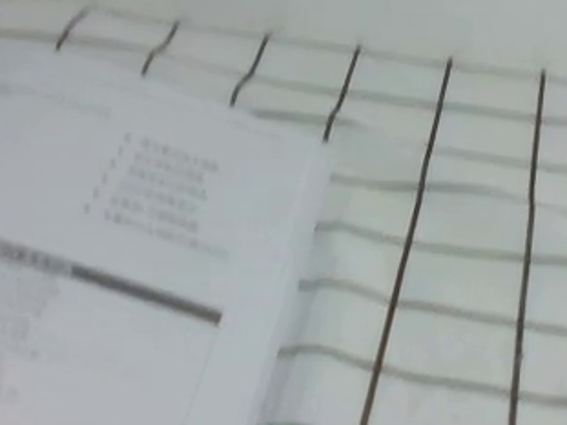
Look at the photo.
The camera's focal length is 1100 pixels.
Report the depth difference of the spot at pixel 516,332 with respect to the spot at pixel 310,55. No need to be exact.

Looks like -0.16 m.

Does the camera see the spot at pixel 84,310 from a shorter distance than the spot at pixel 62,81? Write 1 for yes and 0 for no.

1

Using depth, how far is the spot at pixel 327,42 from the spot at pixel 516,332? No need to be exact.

Somewhere around 0.22 m.

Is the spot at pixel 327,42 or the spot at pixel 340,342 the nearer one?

the spot at pixel 340,342

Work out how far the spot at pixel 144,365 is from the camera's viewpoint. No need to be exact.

It's 0.36 m away.

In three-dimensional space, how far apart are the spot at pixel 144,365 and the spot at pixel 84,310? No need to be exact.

It's about 0.03 m.

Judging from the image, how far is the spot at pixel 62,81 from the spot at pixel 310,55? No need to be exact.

approx 0.12 m

